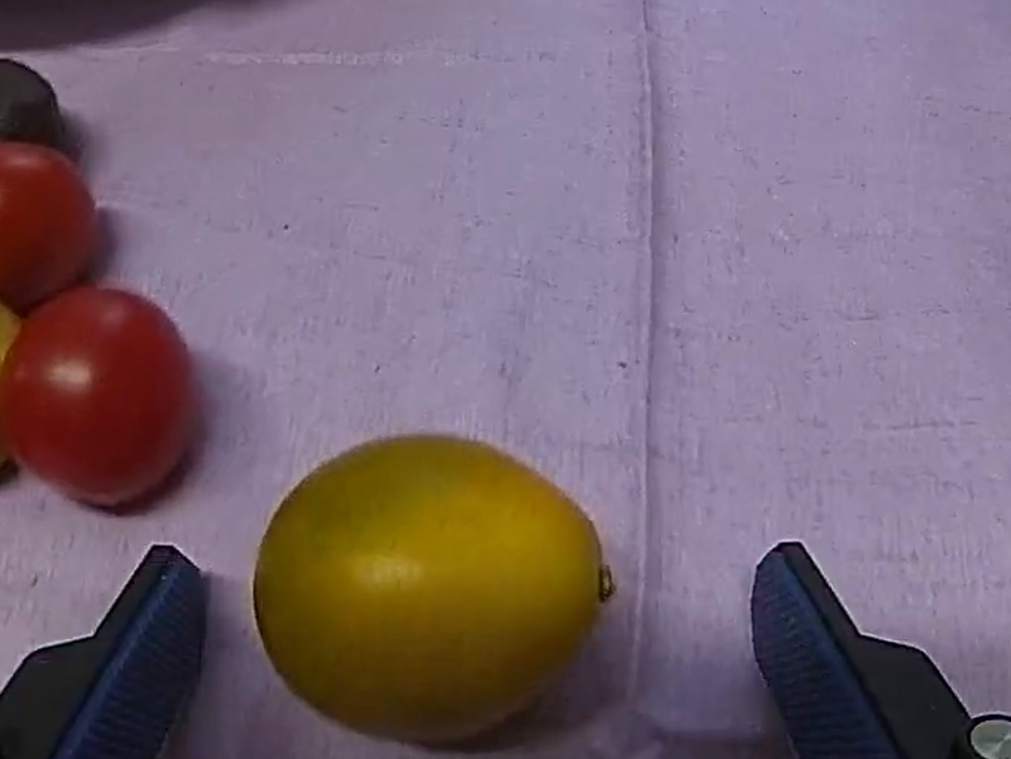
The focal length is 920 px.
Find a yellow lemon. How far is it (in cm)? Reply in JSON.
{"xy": [430, 584], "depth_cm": 9.3}
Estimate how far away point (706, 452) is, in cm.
13.4
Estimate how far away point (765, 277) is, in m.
0.153
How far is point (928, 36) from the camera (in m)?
0.191
